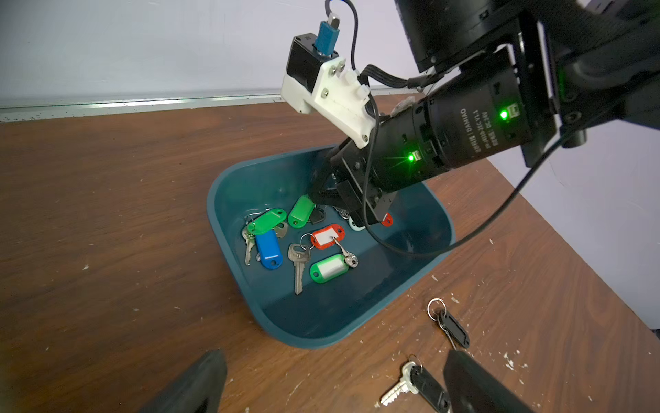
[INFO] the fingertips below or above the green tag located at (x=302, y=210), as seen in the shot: below
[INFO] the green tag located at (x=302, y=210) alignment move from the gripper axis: left: 3cm and down: 3cm
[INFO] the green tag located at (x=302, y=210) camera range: 28cm
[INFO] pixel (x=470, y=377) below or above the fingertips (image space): below
